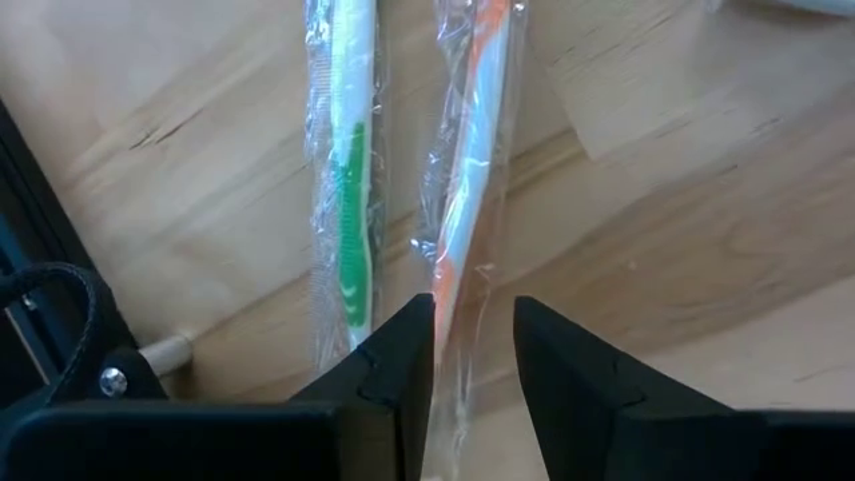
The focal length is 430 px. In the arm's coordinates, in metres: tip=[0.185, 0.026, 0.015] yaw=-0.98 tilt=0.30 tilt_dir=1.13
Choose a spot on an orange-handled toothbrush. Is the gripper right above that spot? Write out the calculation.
Orange-handled toothbrush: at (472, 186)
Going straight down, the gripper lands at: (475, 299)
Offset right in the picture: about 0.000 m
Offset up in the picture: about 0.034 m
Picture right, in the arm's axes = (cos(yaw), sin(yaw)) = (cos(-0.98), sin(-0.98)) = (0.557, -0.830)
Picture up, in the arm's axes = (-sin(yaw), cos(yaw)) = (0.830, 0.557)
Move = offset right * picture right + offset up * picture up = 0.000 * (0.557, -0.830) + 0.034 * (0.830, 0.557) = (0.028, 0.019) m
Goal = tip + move = (0.185, 0.026) + (0.028, 0.019) = (0.213, 0.045) m
Distance to move = sqrt(0.028^2 + 0.019^2) = 0.034 m
Lined up (within 0.02 m)? 0.034 >= 0.02, so no
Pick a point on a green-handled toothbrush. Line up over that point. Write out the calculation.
Green-handled toothbrush: at (350, 201)
Going straight down, the gripper lands at: (475, 299)
Offset right in the picture: about -0.037 m
Offset up in the picture: about 0.030 m
Picture right, in the arm's axes = (cos(yaw), sin(yaw)) = (cos(-0.98), sin(-0.98)) = (0.557, -0.830)
Picture up, in the arm's axes = (-sin(yaw), cos(yaw)) = (0.830, 0.557)
Move = offset right * picture right + offset up * picture up = -0.037 * (0.557, -0.830) + 0.030 * (0.830, 0.557) = (0.004, 0.047) m
Goal = tip + move = (0.185, 0.026) + (0.004, 0.047) = (0.189, 0.073) m
Distance to move = sqrt(0.004^2 + 0.047^2) = 0.047 m
Already lined up (within 0.02 m)? 0.047 >= 0.02, so no
